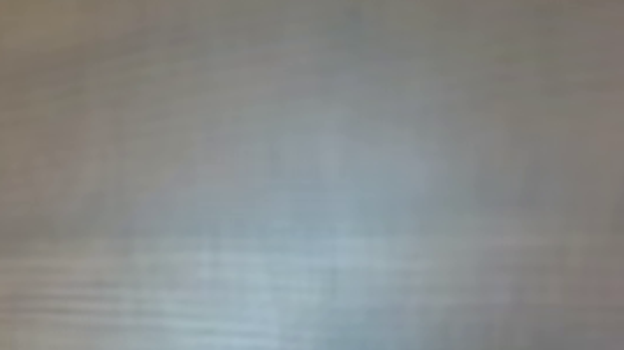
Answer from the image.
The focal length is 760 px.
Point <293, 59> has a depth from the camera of 393 mm.
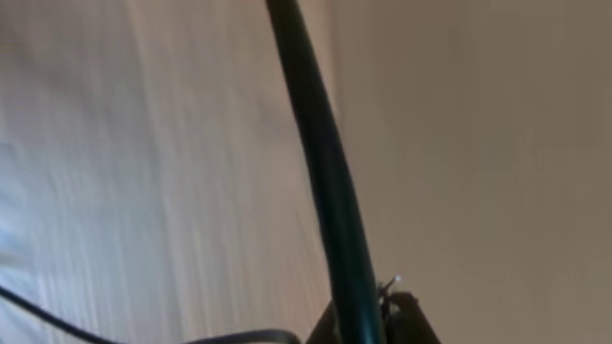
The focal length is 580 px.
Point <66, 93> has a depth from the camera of 399 mm.
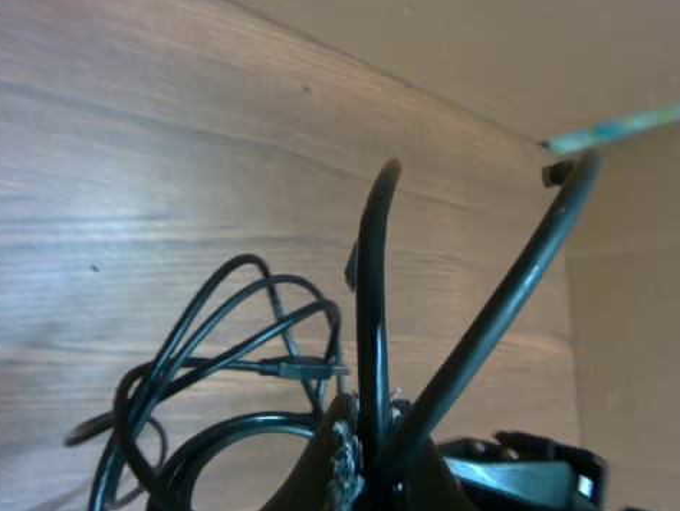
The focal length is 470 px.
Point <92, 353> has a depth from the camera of 415 mm.
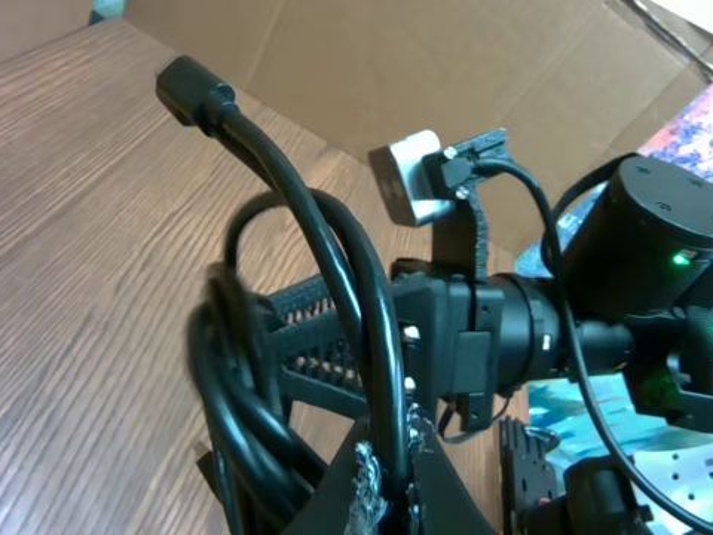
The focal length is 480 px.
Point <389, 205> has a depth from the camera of 230 mm.
